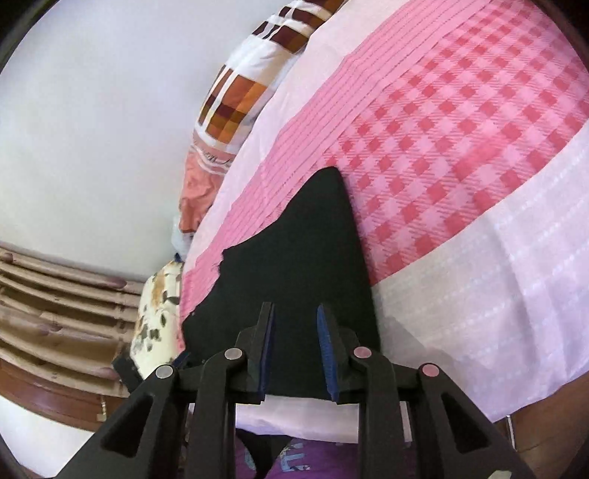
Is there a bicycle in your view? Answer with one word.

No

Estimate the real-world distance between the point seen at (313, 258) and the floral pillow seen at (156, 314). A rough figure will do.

35 in

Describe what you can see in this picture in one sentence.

A black gripper is held over a piece of dark fabric lying on a bed with a pink and white checked cover, with pillows and a curtain further back.

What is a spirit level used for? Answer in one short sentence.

It is used to check whether a surface is perfectly horizontal or vertical.

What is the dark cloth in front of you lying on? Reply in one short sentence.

It is lying on a bed with a pink and white cover.

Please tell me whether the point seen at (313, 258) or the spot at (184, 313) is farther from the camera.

the spot at (184, 313)

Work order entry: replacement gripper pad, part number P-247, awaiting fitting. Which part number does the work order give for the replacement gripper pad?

Part number P-247

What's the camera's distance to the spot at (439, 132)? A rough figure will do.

5 in

